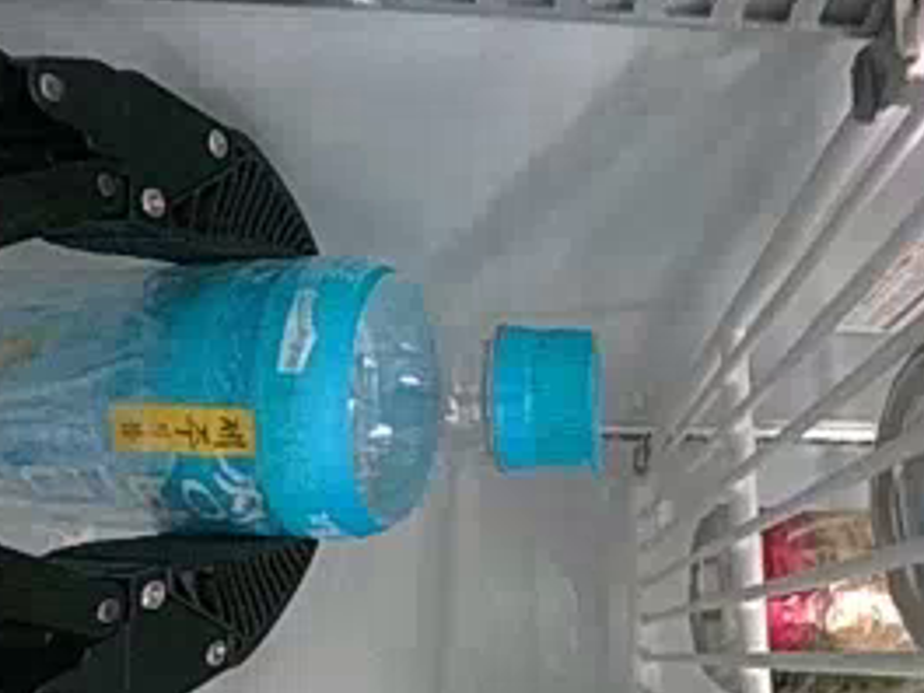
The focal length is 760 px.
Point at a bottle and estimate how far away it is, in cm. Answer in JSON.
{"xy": [225, 397], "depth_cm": 15.1}
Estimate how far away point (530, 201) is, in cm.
19.8
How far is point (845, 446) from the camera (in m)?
0.399
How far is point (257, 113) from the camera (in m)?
0.165
